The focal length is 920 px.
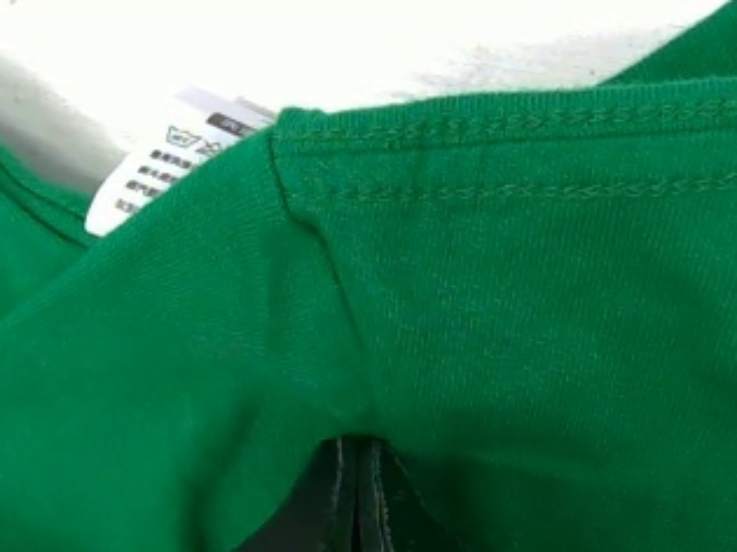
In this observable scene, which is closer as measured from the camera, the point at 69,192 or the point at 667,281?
the point at 667,281

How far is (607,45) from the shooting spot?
137 millimetres

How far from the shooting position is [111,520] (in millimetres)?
148

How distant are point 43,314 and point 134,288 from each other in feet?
0.054

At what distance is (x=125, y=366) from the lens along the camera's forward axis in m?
0.136

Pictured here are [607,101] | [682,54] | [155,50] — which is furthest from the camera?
[155,50]

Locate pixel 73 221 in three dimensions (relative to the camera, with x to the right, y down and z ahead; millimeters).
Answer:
(-47, -9, 149)

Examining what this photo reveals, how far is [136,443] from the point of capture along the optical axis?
142mm

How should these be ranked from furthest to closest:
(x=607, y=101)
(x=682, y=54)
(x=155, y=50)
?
(x=155, y=50)
(x=682, y=54)
(x=607, y=101)

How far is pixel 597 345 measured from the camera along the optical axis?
121mm

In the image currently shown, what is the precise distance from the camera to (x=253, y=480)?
14.2 cm

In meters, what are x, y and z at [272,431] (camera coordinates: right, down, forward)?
(-0.015, 0.024, 0.138)

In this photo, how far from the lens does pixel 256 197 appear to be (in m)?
0.120

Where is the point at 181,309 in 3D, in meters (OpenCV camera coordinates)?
(-0.026, 0.005, 0.129)

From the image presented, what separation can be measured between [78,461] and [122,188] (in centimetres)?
4.4

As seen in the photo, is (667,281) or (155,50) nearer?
(667,281)

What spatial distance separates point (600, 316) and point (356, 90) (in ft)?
0.177

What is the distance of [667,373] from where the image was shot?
120 millimetres

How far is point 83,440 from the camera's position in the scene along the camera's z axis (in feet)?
0.471

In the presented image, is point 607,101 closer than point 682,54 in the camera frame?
Yes

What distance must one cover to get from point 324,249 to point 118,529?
0.063 m

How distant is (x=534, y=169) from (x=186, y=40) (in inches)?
2.67
